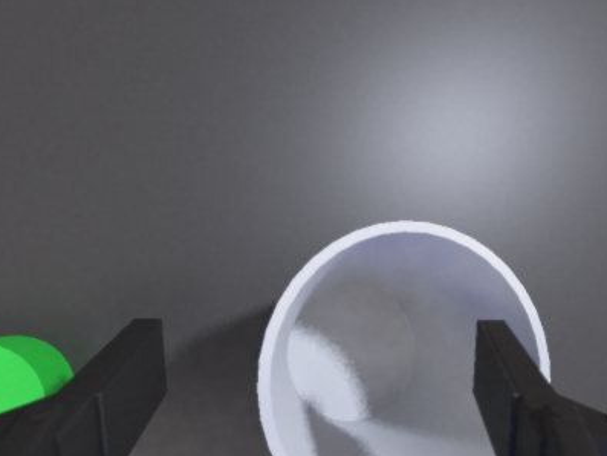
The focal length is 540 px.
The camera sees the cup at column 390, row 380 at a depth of 8.7 inches.
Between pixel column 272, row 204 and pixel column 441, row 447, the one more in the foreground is pixel column 441, row 447.
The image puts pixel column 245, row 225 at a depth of 8.8 inches.
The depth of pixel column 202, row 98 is 9.0 inches.
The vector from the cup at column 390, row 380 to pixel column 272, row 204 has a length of 3.4 inches.
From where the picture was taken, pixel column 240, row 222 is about 8.8 inches away.
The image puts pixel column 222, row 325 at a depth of 8.6 inches.
